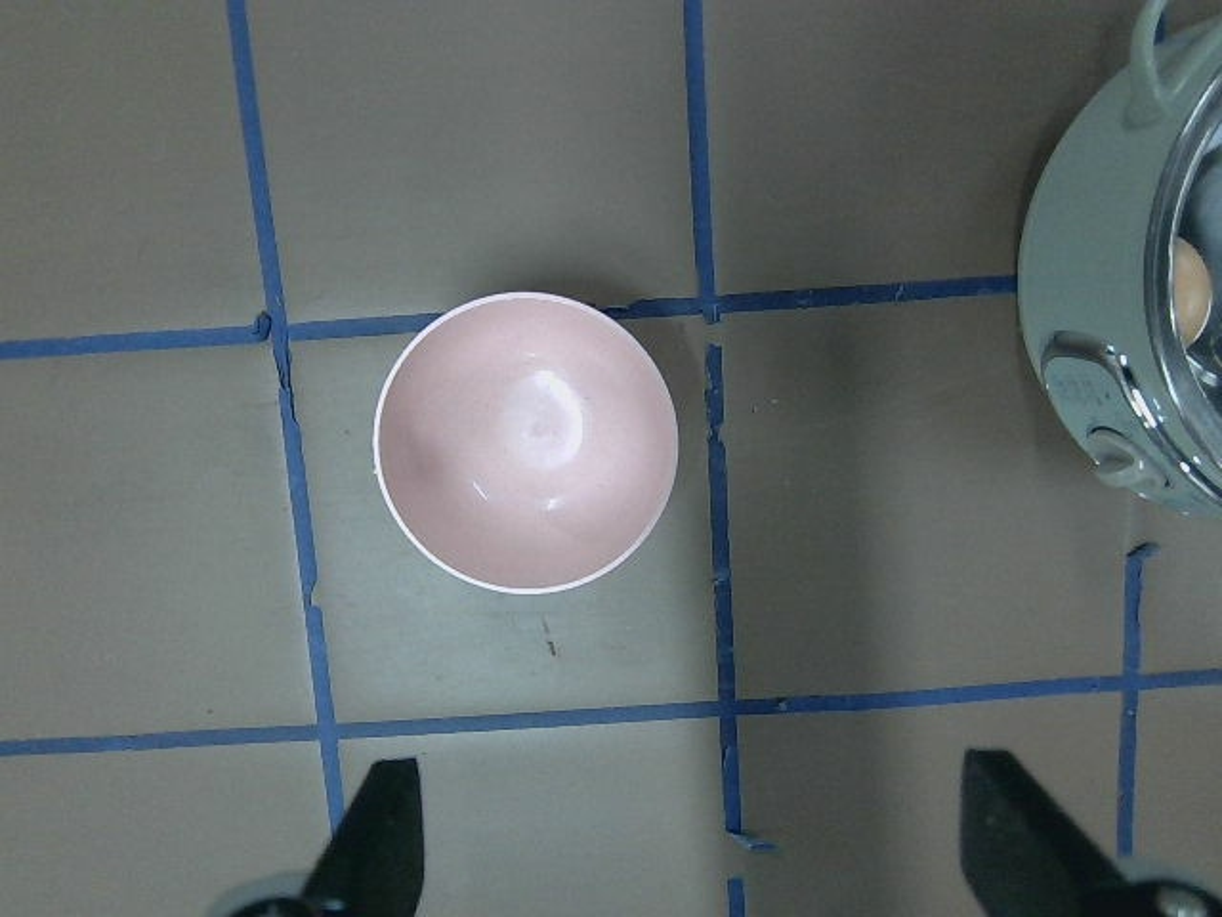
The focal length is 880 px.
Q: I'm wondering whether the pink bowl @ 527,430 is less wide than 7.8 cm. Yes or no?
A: no
